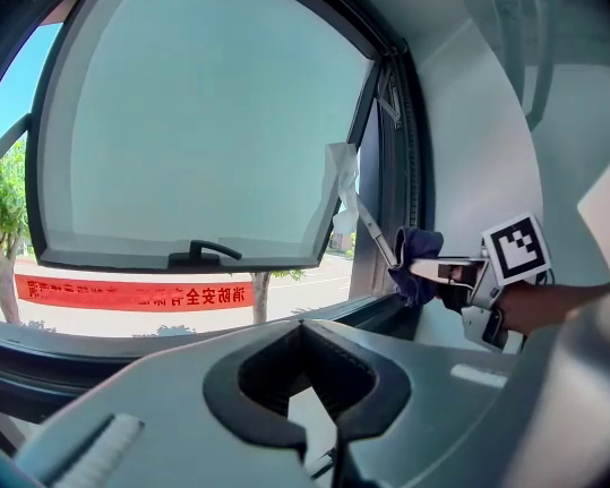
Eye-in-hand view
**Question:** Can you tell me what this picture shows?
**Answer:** A wide-angle view of an open, dark-framed window with a street, trees and a banner outside, and an arm with a gripper device reaching in from the right.

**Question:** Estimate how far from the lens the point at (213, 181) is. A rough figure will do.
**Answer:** Roughly 34 cm.

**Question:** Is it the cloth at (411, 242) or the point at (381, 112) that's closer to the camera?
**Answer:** The cloth at (411, 242).

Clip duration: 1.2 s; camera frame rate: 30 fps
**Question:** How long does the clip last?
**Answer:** 1.2 s

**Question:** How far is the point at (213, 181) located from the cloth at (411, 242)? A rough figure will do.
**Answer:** Roughly 41 cm.

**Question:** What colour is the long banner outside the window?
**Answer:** The banner is red.

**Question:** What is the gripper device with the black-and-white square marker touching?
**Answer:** A dark blue cloth

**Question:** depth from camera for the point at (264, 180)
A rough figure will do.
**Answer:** Roughly 41 cm.

